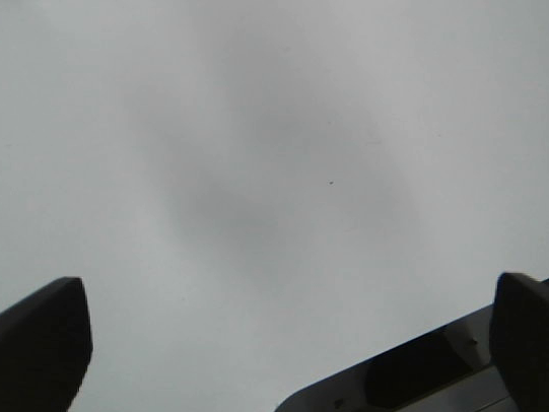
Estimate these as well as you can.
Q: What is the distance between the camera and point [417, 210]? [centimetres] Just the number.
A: 35.6
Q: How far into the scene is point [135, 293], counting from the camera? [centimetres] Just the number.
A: 33.2
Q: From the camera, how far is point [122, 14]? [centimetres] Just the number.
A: 33.0
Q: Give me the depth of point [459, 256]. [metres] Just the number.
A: 0.362
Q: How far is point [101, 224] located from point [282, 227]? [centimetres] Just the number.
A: 11.7
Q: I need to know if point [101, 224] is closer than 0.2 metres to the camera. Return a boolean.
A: false
